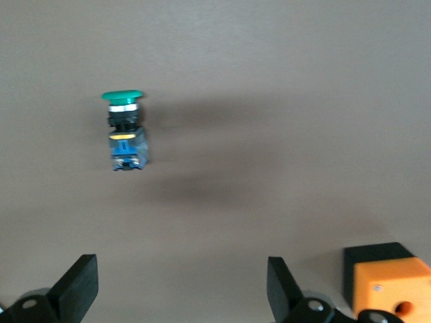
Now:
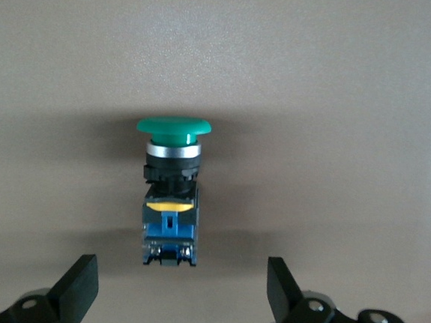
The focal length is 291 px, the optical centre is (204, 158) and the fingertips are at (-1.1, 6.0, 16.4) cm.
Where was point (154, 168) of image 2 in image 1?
[112, 118]
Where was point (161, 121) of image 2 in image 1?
[113, 92]
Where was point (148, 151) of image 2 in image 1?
[108, 109]
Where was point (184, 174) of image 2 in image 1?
[128, 120]
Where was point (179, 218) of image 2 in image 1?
[128, 143]
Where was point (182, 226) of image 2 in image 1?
[130, 148]
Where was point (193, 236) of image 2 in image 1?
[137, 152]
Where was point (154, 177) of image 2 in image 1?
[112, 123]
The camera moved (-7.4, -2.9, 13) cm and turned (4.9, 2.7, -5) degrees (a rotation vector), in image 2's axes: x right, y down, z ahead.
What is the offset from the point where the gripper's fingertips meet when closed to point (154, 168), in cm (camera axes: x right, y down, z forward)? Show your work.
Match in image 1: (112, 118)
Lens distortion: small
Corrected for the turn = (112, 118) rotated by (-4.9, -2.7, 5) degrees = (100, 134)
Parallax in x = 100 − 154 = -54 px
Pixels from centre = 100 − 204 = -104 px
Depth = (focal length × move right − pixels from centre × move ahead) ÷ parallax = (291 × (-7.4) − (-104) × 13) ÷ (-54) = (-2153.4 − (-1352)) ÷ (-54) = -801.4 ÷ (-54) = 14.8 cm
Right of the camera = (x − centre x) × depth ÷ focal length = (154 − 204) × 14.8 ÷ 291 = -2.5 cm
Down from the camera = (y − centre y) × depth ÷ focal length = (168 − 158) × 14.8 ÷ 291 = 0.5 cm
From the fingertips = (right, down, depth) − fingertips = (-2.5, 0.5, 14.8) − (-1.1, 6.0, 16.4) = (-1.4, -5.5, -1.6) cm
Between the fingers? no
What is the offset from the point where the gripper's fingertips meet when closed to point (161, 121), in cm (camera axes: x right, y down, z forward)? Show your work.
Match in image 1: (113, 92)
Lens distortion: small
Corrected for the turn = (113, 92) rotated by (-4.9, -2.7, 5) degrees = (104, 109)
Parallax in x = 104 − 161 = -57 px
Pixels from centre = 104 − 204 = -100 px
Depth = (focal length × move right − pixels from centre × move ahead) ÷ parallax = (291 × (-7.4) − (-100) × 13) ÷ (-57) = (-2153.4 − (-1300)) ÷ (-57) = -853.4 ÷ (-57) = 15.0 cm
Right of the camera = (x − centre x) × depth ÷ focal length = (161 − 204) × 15.0 ÷ 291 = -2.2 cm
Down from the camera = (y − centre y) × depth ÷ focal length = (121 − 158) × 15.0 ÷ 291 = -1.9 cm
From the fingertips = (right, down, depth) − fingertips = (-2.2, -1.9, 15.0) − (-1.1, 6.0, 16.4) = (-1.1, -7.9, -1.4) cm
Between the fingers? no
